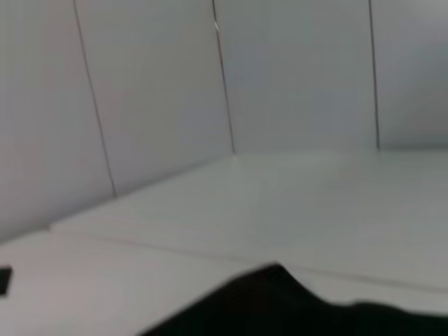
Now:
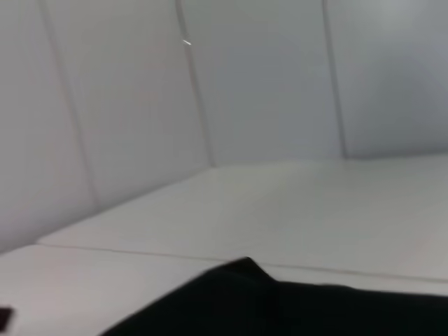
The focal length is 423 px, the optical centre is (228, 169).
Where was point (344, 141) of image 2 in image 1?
[377, 132]
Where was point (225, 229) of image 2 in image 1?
[248, 226]
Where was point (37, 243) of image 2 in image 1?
[48, 230]
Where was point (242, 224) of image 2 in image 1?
[266, 220]
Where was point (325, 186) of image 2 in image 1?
[356, 181]
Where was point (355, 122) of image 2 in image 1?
[390, 111]
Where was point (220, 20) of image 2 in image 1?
out of view
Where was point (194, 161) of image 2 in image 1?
[214, 148]
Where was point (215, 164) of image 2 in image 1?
[236, 152]
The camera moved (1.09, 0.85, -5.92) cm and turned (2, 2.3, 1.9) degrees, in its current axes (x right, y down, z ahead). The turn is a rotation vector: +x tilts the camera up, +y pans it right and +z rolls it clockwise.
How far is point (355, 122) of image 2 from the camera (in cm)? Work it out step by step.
Same point in image 1: (390, 111)
Lens distortion: small
Corrected for the turn = (390, 111) rotated by (-2, -2.3, -1.9) degrees = (368, 122)
Parallax in x = 368 - 355 = 13 px
Pixels from centre = 368 - 228 = 140 px
Depth = (focal length * move right - pixels from centre * move ahead) / parallax = (423 * 1.09 - 140 * (-5.92)) / 13 = (461.07 - (-828.8)) / 13 = 1289.87 / 13 = 99.2 cm
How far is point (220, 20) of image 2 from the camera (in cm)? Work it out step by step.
Same point in image 1: out of view, so can't triangulate
Estimated depth ~ 115.0 cm
